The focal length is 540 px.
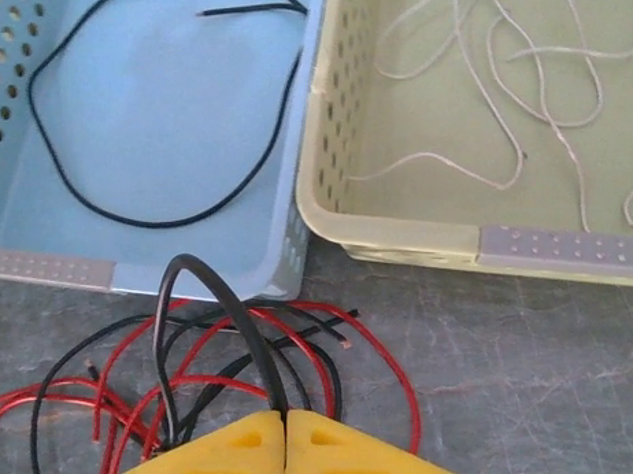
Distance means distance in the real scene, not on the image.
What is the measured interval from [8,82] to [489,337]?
30.7 cm

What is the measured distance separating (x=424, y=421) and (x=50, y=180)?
25.2 centimetres

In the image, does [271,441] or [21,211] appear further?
[21,211]

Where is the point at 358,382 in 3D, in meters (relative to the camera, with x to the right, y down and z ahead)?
(0.020, 0.069, 0.255)

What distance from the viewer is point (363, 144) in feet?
0.94

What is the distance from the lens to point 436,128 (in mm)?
283

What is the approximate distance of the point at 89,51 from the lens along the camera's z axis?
1.114ft

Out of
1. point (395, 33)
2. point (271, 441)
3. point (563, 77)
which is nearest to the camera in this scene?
point (271, 441)

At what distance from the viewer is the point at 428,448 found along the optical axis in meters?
0.24

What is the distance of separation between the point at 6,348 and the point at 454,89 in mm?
285

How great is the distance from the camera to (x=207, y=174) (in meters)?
0.30

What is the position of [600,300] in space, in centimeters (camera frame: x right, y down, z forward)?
(12.9, 2.9, 24.9)

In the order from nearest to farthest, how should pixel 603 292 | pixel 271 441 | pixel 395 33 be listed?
pixel 271 441
pixel 603 292
pixel 395 33

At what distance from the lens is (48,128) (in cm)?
32.7

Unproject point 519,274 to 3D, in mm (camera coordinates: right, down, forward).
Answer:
(93, 17, 250)

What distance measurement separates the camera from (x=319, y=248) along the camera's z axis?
27.8cm

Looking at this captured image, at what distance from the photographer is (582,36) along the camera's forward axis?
0.28 m

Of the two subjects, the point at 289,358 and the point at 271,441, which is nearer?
the point at 271,441

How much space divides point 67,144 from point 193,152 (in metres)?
0.09

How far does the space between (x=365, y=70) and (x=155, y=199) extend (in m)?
0.14

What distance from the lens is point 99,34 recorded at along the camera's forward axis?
34.2cm

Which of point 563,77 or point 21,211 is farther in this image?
point 21,211

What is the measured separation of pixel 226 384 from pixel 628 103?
0.24m
